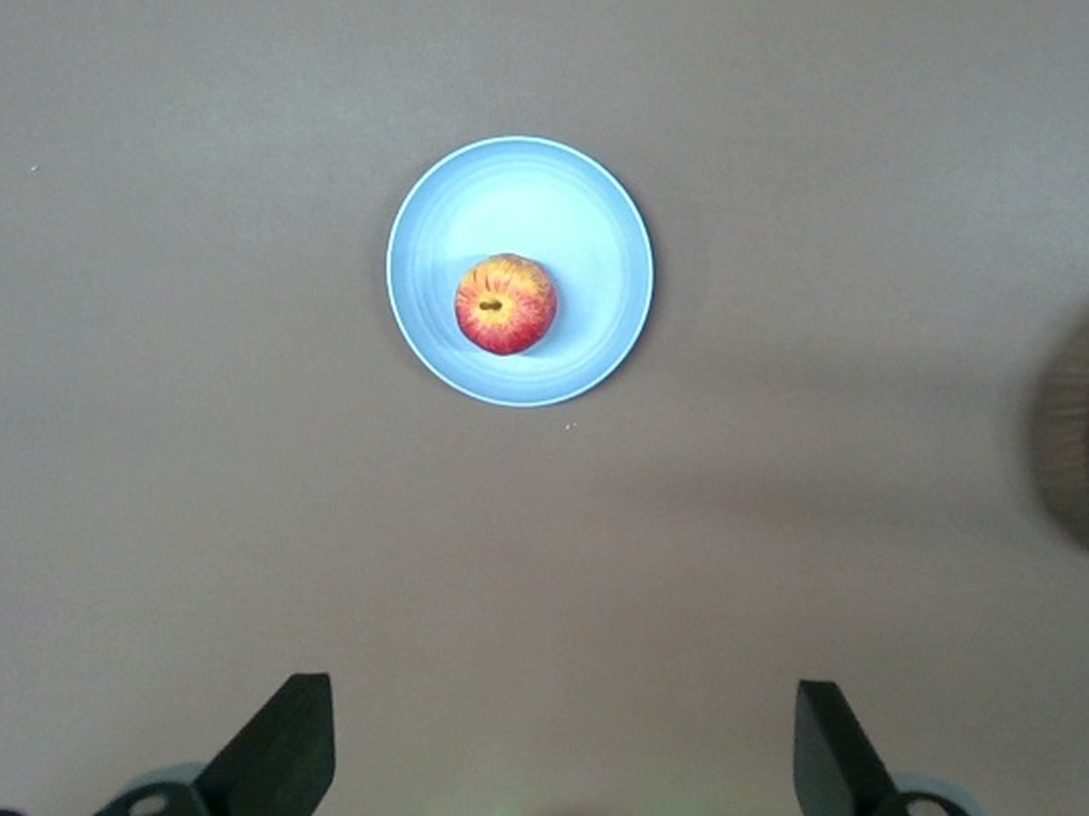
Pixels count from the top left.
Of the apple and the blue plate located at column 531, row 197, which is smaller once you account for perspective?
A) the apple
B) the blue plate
A)
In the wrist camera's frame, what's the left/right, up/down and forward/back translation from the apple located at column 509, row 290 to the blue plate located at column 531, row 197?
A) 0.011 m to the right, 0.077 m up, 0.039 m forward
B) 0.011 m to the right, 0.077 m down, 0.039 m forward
A)
